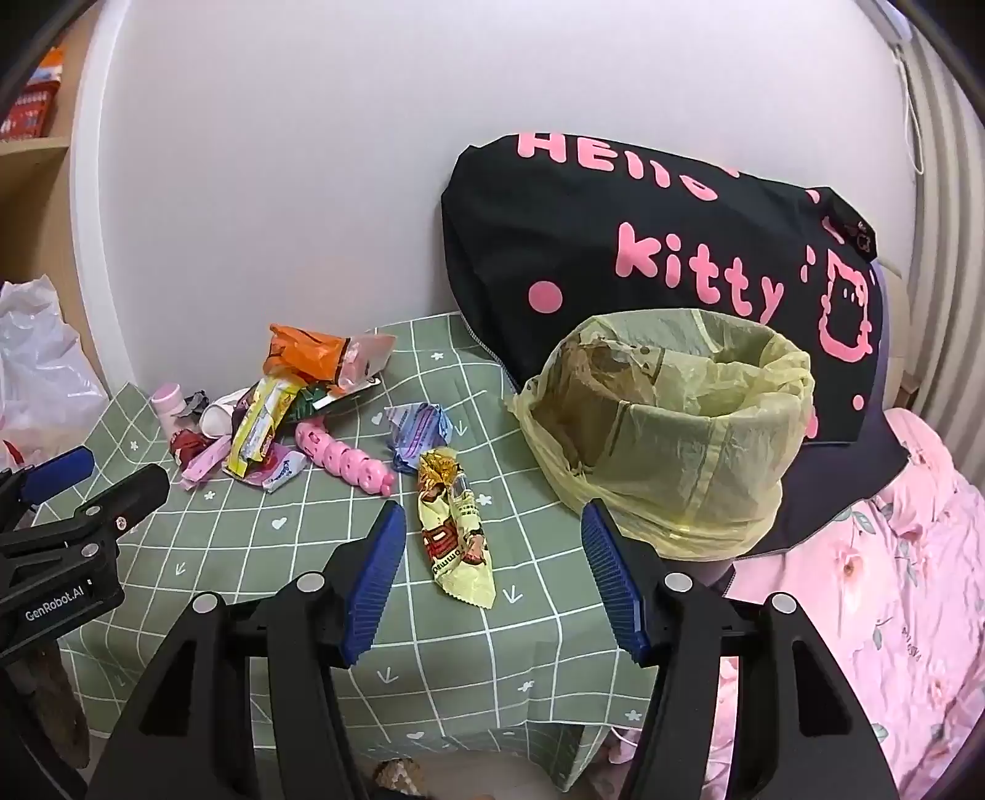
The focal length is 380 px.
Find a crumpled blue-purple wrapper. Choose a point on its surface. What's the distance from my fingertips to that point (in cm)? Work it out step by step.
Where the fingertips would meet: pixel (493, 520), depth ≈ 12.9 cm
Crumpled blue-purple wrapper: pixel (419, 434), depth ≈ 36.2 cm
Ahead = object depth - fingertip depth = 36.2 - 12.9 = 23.3 cm
Right of the fingertips ≈ -6.9 cm
Down from the fingertips ≈ -1.7 cm
Straight-line distance = sqrt(ahead^2 + right^2 + down^2) = sqrt(23.3^2 + (-6.9)^2 + (-1.7)^2) = 24.4 cm
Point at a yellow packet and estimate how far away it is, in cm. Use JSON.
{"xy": [262, 425], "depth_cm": 33.5}
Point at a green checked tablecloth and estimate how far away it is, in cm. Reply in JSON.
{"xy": [481, 634], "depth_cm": 22.0}
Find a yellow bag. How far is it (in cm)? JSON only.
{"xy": [671, 425], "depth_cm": 21.8}
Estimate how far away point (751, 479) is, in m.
0.213
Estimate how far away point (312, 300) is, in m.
0.448
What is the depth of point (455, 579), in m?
0.244
